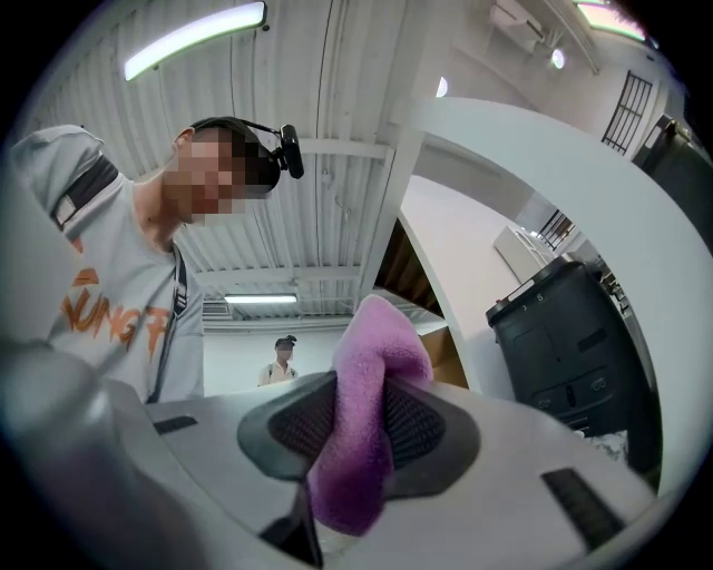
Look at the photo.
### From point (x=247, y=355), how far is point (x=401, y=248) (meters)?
The direct distance between point (x=247, y=355) and point (x=401, y=248) works out to 3.62 meters.

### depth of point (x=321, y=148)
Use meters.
The range from the camera to point (x=321, y=148) is 1.14 meters.

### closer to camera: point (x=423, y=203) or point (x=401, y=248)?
Checking point (x=423, y=203) against point (x=401, y=248), the one with less depth is point (x=423, y=203).

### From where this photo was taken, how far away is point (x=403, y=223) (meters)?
Relative to the camera, point (x=403, y=223) sits at a depth of 1.54 meters.

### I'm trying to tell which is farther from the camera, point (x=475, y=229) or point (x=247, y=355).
When point (x=475, y=229) and point (x=247, y=355) are compared by camera distance, the farther is point (x=247, y=355).

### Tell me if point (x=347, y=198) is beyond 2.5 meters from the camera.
No

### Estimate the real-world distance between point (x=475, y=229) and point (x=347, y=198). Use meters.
A straight line from point (x=475, y=229) to point (x=347, y=198) would be 1.49 meters long.

